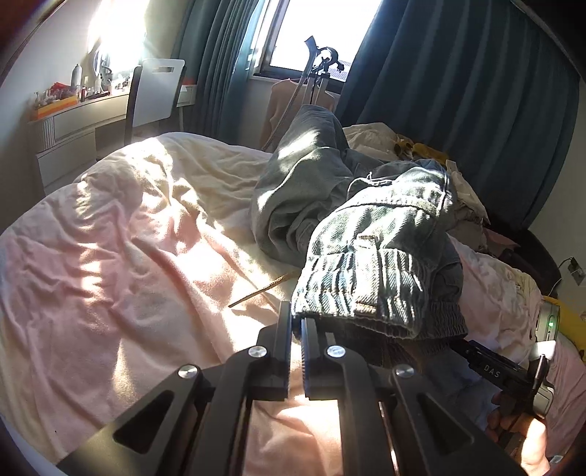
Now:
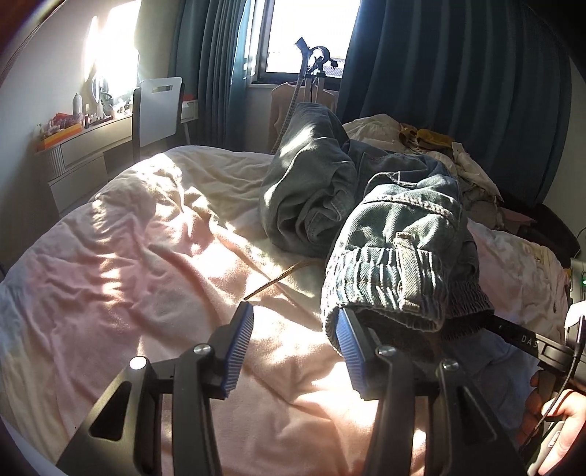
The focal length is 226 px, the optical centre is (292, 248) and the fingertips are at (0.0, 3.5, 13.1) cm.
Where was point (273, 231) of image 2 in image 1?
[263, 237]
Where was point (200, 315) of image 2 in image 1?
[184, 321]
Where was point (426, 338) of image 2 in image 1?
[411, 356]
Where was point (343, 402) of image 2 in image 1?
[325, 420]
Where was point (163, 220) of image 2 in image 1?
[149, 212]
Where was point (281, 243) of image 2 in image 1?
[271, 251]
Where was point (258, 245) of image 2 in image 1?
[247, 250]
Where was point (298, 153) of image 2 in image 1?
[299, 160]
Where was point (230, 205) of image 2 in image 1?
[220, 203]
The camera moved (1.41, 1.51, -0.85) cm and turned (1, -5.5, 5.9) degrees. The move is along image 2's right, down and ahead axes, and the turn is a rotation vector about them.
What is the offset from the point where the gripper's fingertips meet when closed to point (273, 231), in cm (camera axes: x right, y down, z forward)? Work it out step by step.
In image 1: (263, 237)
Lens distortion: small
Corrected for the turn = (263, 237) rotated by (-1, 5.5, -5.9) degrees = (284, 243)
Parallax in y = 243 - 231 = 12 px
Pixels from centre = 243 - 248 = -5 px
Depth = (focal length * move down - pixels from centre * move ahead) / parallax = (226 * 1.51 - (-5) * (-0.85)) / 12 = (341.26 - 4.25) / 12 = 337.01 / 12 = 28.1 cm
Right of the camera ≈ -2.5 cm
Down from the camera ≈ -2.2 cm
Offset = (right, down, depth) - fingertips = (-2.5, -2.2, 28.1) - (0.0, 3.5, 13.1) = (-2.5, -5.7, 15.0) cm
Between the fingers? no
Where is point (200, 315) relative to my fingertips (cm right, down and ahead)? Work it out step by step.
In image 1: (184, 321)
Lens distortion: too large to triangulate
Depth ≈ 19.8 cm
Right of the camera ≈ -8.9 cm
Down from the camera ≈ 6.4 cm
Offset = (right, down, depth) - fingertips = (-8.9, 6.4, 19.8) - (0.0, 3.5, 13.1) = (-8.9, 2.9, 6.7) cm
Between the fingers? no
